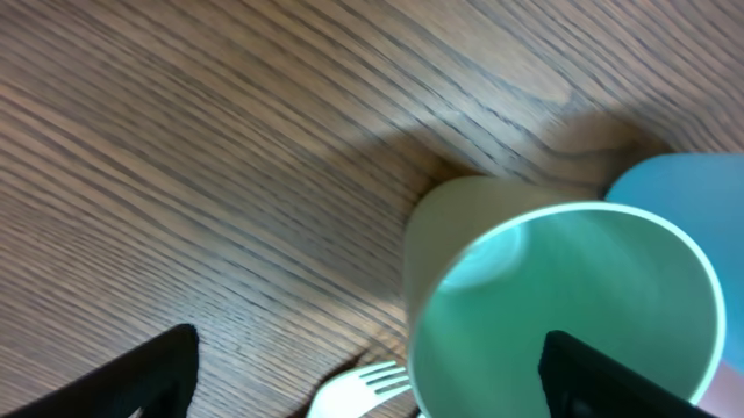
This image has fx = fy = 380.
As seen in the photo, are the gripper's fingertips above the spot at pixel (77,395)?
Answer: yes
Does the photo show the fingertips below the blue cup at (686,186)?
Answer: yes
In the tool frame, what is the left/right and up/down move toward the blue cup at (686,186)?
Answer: 111 millimetres to the right and 22 millimetres up
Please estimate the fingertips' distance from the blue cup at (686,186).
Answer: 125 millimetres
